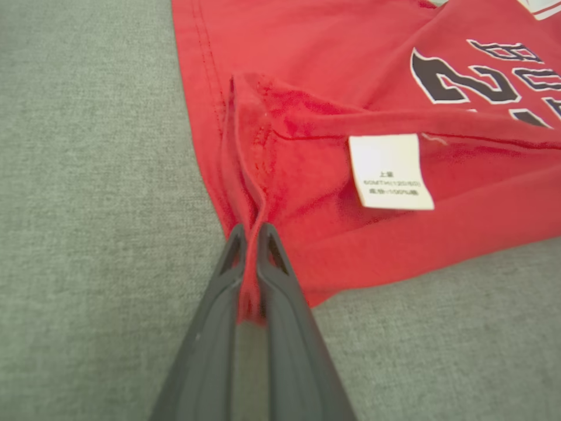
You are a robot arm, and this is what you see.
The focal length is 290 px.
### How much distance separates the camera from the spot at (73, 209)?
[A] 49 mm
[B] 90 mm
[B] 90 mm

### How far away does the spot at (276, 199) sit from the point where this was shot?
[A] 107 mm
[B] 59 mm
[A] 107 mm

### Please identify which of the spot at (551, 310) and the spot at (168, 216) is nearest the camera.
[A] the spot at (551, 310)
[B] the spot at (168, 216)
[B] the spot at (168, 216)

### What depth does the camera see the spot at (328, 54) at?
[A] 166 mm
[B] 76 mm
[A] 166 mm

